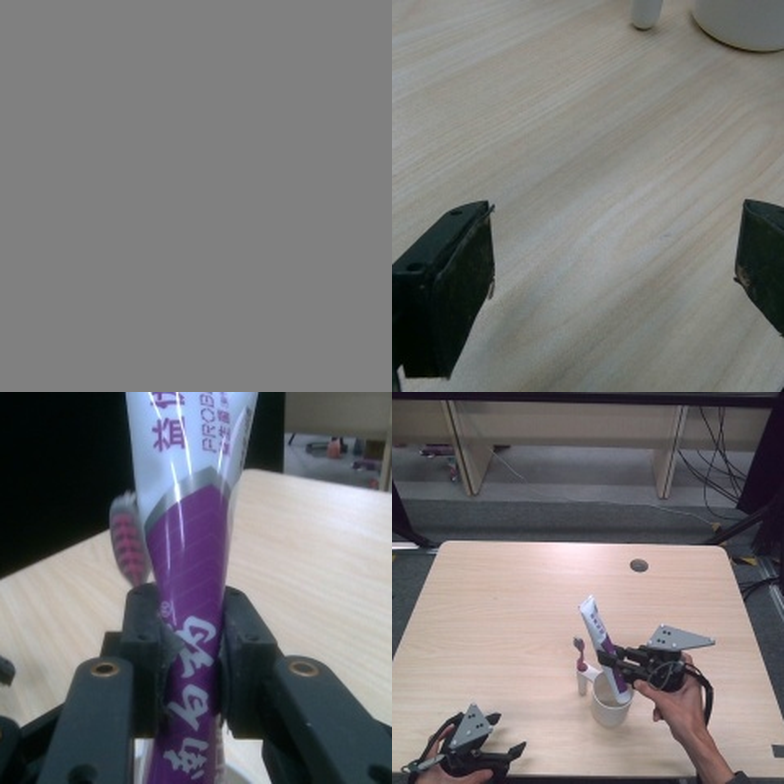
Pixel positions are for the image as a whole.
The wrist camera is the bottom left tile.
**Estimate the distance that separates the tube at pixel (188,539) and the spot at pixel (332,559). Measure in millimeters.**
356

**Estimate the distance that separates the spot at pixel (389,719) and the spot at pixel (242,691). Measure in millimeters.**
215

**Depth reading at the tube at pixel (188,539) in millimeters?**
77

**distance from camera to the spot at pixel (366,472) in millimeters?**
2190

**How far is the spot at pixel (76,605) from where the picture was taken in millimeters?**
396

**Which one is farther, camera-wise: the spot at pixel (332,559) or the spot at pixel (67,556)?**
spot at pixel (67,556)

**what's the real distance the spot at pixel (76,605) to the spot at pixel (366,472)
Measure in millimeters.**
2221

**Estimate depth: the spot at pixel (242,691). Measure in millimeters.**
77

